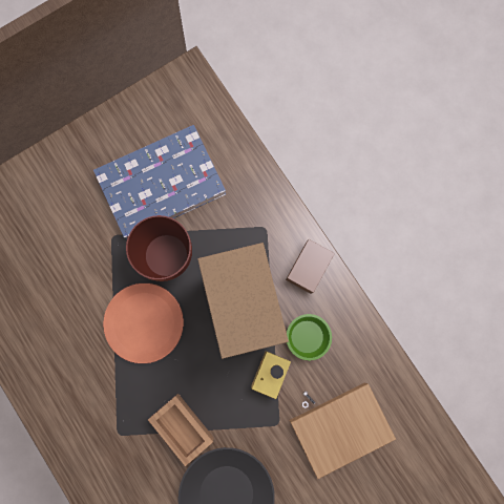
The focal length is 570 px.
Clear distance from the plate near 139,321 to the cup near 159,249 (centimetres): 1.4
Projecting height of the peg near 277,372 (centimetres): 1.1
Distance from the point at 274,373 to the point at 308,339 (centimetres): 9.2
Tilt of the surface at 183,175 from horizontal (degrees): 0
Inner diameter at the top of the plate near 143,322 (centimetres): 13.0
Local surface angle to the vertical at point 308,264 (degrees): 90
